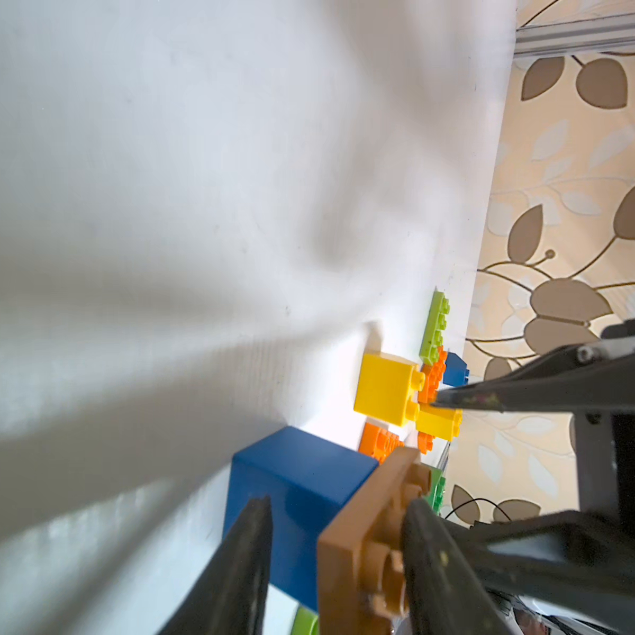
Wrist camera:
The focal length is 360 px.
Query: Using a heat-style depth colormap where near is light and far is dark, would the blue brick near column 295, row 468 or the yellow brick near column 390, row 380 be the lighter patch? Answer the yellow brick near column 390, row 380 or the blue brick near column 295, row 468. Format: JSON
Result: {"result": "the blue brick"}
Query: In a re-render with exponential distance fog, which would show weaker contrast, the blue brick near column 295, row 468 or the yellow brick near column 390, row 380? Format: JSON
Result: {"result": "the yellow brick"}
